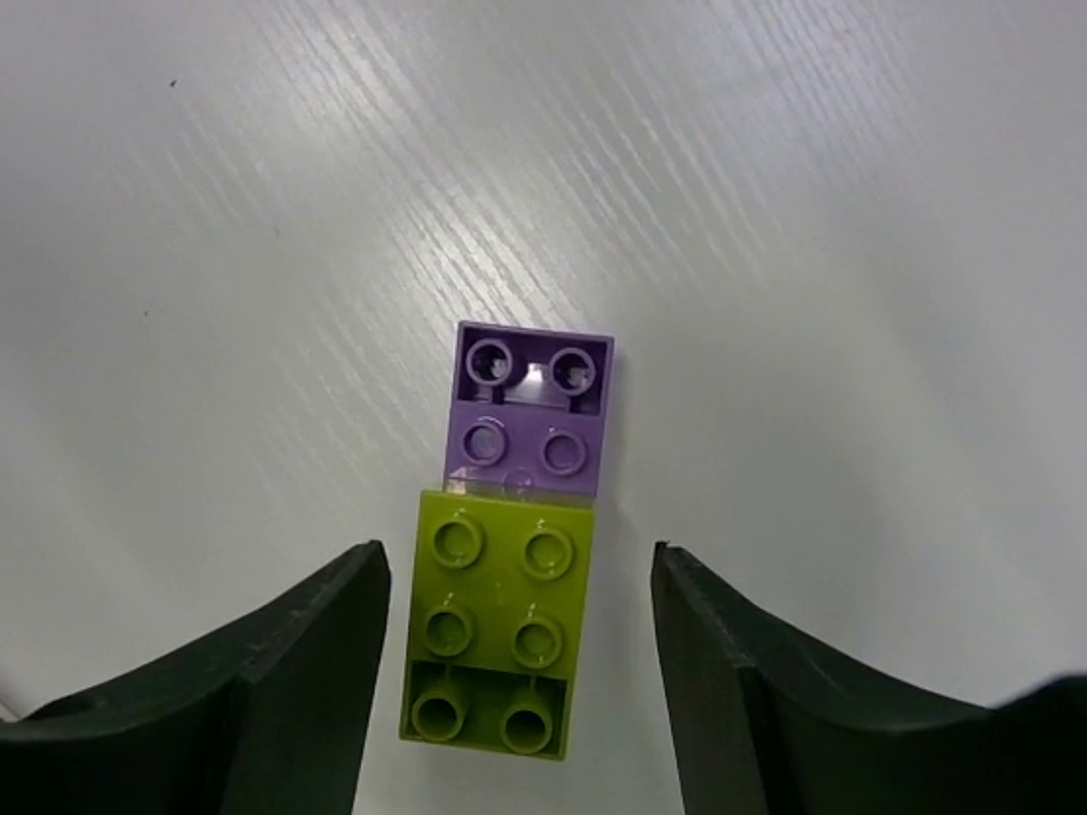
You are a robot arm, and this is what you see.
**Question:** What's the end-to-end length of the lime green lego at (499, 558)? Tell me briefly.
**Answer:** 5.0 centimetres or so.

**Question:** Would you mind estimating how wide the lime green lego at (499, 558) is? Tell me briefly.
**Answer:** It's about 3.1 centimetres across.

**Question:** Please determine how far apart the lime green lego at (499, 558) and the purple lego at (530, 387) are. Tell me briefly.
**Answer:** It comes to 3.9 centimetres.

